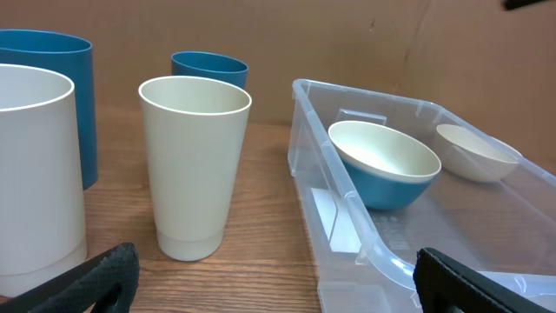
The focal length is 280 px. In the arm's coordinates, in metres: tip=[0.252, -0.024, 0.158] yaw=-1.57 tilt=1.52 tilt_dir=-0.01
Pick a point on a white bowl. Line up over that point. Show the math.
White bowl: at (478, 161)
Spot straight below the gripper: below the picture
Error right in the picture ≈ 0.302 m
Error up in the picture ≈ 0.281 m
Picture right, in the arm's axes = (cos(yaw), sin(yaw)) = (cos(-1.57), sin(-1.57)) = (0.001, -1.000)
Picture up, in the arm's axes = (-sin(yaw), cos(yaw)) = (1.000, 0.001)
Move = error right * picture right + error up * picture up = 0.302 * (0.001, -1.000) + 0.281 * (1.000, 0.001) = (0.281, -0.302) m
New position = tip + move = (0.252, -0.024) + (0.281, -0.302) = (0.533, -0.326) m
Length of the move = sqrt(0.281^2 + (-0.302)^2) = 0.413 m
Lined up before the move (within 0.02 m)? 0.413 >= 0.02, so no
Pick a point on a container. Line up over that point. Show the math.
Container: at (485, 222)
Spot straight below the gripper: below the picture
Error right in the picture ≈ 0.308 m
Error up in the picture ≈ 0.222 m
Picture right, in the arm's axes = (cos(yaw), sin(yaw)) = (cos(-1.57), sin(-1.57)) = (0.001, -1.000)
Picture up, in the arm's axes = (-sin(yaw), cos(yaw)) = (1.000, 0.001)
Move = error right * picture right + error up * picture up = 0.308 * (0.001, -1.000) + 0.222 * (1.000, 0.001) = (0.222, -0.308) m
New position = tip + move = (0.252, -0.024) + (0.222, -0.308) = (0.474, -0.332) m
Length of the move = sqrt(0.222^2 + (-0.308)^2) = 0.380 m
Lined up before the move (within 0.02 m)? 0.380 >= 0.02, so no
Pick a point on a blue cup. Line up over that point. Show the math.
Blue cup: at (53, 57)
Spot straight below the gripper: below the picture
Error right in the picture ≈ -0.210 m
Error up in the picture ≈ 0.200 m
Picture right, in the arm's axes = (cos(yaw), sin(yaw)) = (cos(-1.57), sin(-1.57)) = (0.001, -1.000)
Picture up, in the arm's axes = (-sin(yaw), cos(yaw)) = (1.000, 0.001)
Move = error right * picture right + error up * picture up = -0.210 * (0.001, -1.000) + 0.200 * (1.000, 0.001) = (0.200, 0.210) m
New position = tip + move = (0.252, -0.024) + (0.200, 0.210) = (0.452, 0.186) m
Length of the move = sqrt(0.200^2 + 0.210^2) = 0.290 m
Lined up before the move (within 0.02 m)? 0.290 >= 0.02, so no
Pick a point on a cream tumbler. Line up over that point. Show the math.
Cream tumbler: at (201, 183)
Spot straight below the gripper: below the picture
Error right in the picture ≈ -0.051 m
Error up in the picture ≈ 0.126 m
Picture right, in the arm's axes = (cos(yaw), sin(yaw)) = (cos(-1.57), sin(-1.57)) = (0.001, -1.000)
Picture up, in the arm's axes = (-sin(yaw), cos(yaw)) = (1.000, 0.001)
Move = error right * picture right + error up * picture up = -0.051 * (0.001, -1.000) + 0.126 * (1.000, 0.001) = (0.126, 0.051) m
New position = tip + move = (0.252, -0.024) + (0.126, 0.051) = (0.378, 0.027) m
Length of the move = sqrt(0.126^2 + 0.051^2) = 0.136 m
Lined up before the move (within 0.02 m)? 0.136 >= 0.02, so no
